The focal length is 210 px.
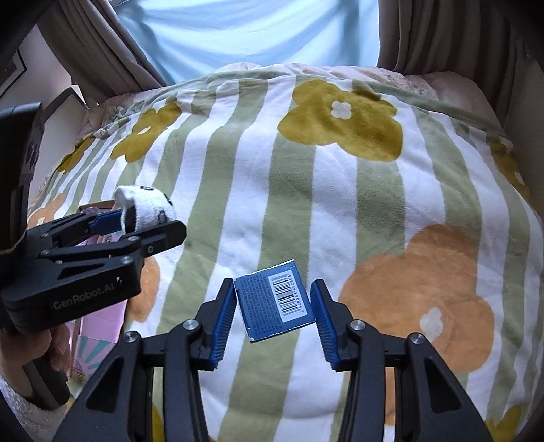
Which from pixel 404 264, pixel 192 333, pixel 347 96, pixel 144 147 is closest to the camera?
pixel 192 333

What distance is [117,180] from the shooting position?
37.9 centimetres

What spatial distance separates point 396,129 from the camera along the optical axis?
0.268 meters

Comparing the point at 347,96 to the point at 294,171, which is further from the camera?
the point at 347,96

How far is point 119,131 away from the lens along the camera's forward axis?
1.756 feet

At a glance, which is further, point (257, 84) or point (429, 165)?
point (257, 84)

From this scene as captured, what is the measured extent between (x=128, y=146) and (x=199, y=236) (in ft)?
1.236

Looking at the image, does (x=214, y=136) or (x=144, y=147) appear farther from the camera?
(x=144, y=147)

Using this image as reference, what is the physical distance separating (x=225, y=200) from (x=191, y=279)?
0.421ft

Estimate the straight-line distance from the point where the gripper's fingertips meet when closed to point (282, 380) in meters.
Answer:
0.147

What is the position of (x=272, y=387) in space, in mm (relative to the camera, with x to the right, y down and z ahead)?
(1, 178, 189)

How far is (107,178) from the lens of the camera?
38.9 centimetres

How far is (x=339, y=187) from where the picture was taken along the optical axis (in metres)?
0.257

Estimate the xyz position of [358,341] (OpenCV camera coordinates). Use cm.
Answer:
(3.3, 4.2, 6.7)

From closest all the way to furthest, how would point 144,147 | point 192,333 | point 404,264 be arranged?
point 192,333 → point 404,264 → point 144,147

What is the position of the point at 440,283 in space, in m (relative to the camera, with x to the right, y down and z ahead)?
(0.207, 0.064, 0.189)

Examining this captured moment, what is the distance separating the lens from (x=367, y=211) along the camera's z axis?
0.796ft

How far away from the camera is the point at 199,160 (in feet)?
1.117

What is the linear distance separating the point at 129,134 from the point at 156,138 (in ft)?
0.734

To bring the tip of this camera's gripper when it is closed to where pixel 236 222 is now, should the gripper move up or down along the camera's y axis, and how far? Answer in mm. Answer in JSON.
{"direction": "up", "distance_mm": 50}

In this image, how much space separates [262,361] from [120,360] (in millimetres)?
193

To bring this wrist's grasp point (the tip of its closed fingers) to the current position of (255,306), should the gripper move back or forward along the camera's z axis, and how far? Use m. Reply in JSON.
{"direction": "back", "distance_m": 0.030}

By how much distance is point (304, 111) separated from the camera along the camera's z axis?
0.331m

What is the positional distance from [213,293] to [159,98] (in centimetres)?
64.3

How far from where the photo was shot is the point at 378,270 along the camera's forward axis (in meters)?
0.224

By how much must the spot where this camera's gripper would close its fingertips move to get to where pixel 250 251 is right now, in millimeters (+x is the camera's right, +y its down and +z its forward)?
(-31, -10, 144)

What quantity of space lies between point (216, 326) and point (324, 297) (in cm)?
5.2
